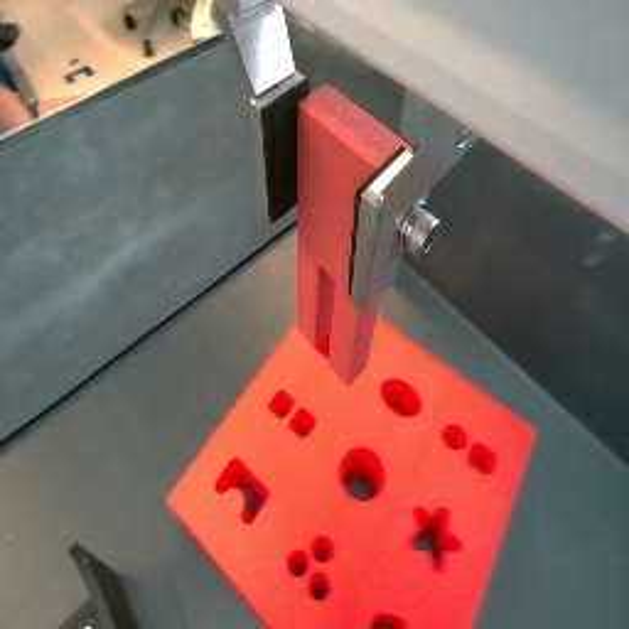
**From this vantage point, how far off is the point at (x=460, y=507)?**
0.308m

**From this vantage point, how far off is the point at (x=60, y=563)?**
0.343m

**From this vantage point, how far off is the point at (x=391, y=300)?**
0.476m

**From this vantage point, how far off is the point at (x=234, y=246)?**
0.506m

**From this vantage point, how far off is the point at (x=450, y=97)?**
0.073m

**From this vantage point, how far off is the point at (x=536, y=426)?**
0.392m

